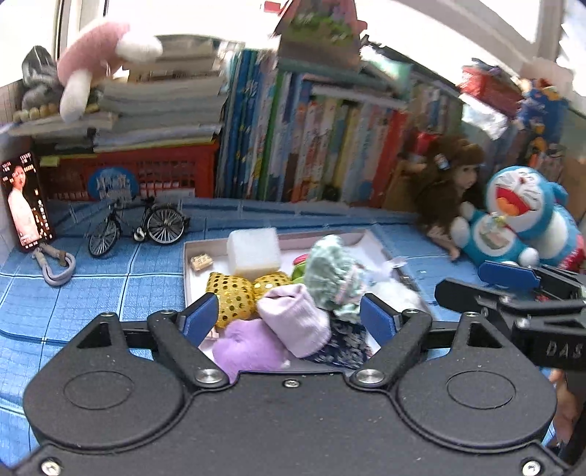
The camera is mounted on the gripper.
How much distance lies between the doll near 455,176 and the blue cat plush near 520,215, point to point (m)? Round it. Tell me briefly.
Approximately 0.16 m.
distance from camera to the blue checked cloth near 91,293 (m)? Round it. Tell me briefly.
Approximately 0.28 m.
Of the shallow white box near 187,270 and the spot at pixel 227,150, which sits deeper in the scene? Tell me briefly.
Probably the spot at pixel 227,150.
How much further from the lens than the white sponge block near 253,252 is the blue cat plush near 520,215 (m)? Round it. Answer in a sentence.
The blue cat plush near 520,215 is farther by 0.05 m.
Which one is more distant from the lens: the gold sequin cushion near 230,293 or the spot at pixel 396,318? Answer in a sentence.
The farther one is the gold sequin cushion near 230,293.
I'm wondering how far the spot at pixel 207,237 is from the spot at pixel 165,252. (in m) Round it. Tell me briefly.
Looks like 0.07 m.
Depth estimate for the spot at pixel 207,237, please. (in m) Round it. Tell me briefly.
0.42 m, roughly.
Would you say the spot at pixel 151,141 or the doll near 455,176 is farther from the camera? Answer in a sentence.
The farther one is the doll near 455,176.
